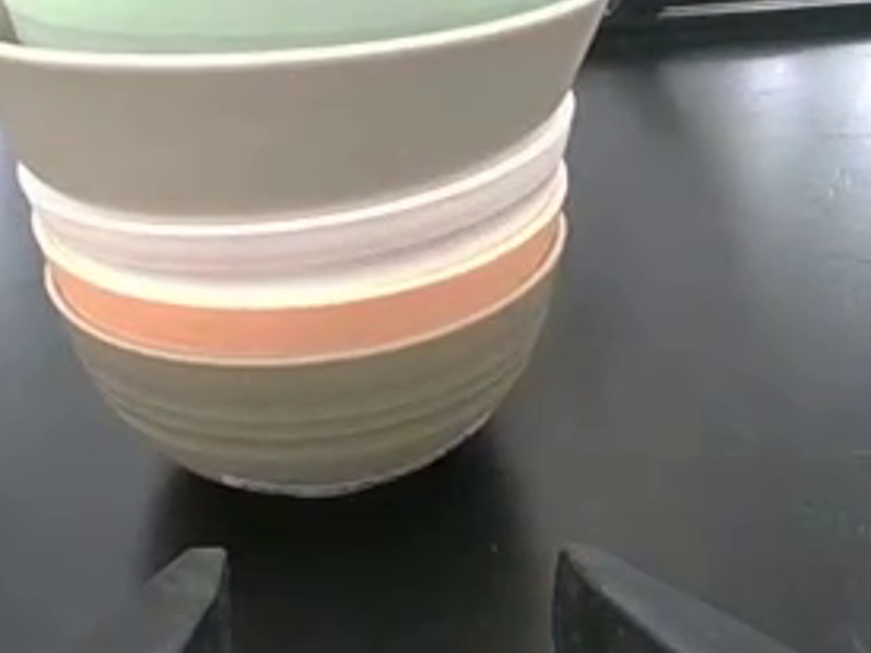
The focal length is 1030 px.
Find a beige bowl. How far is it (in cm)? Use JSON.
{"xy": [305, 128], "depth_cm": 21.0}
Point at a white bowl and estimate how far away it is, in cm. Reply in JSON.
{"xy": [375, 242], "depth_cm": 23.2}
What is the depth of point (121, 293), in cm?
25.2
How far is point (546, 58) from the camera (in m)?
0.22
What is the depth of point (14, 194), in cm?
56.2
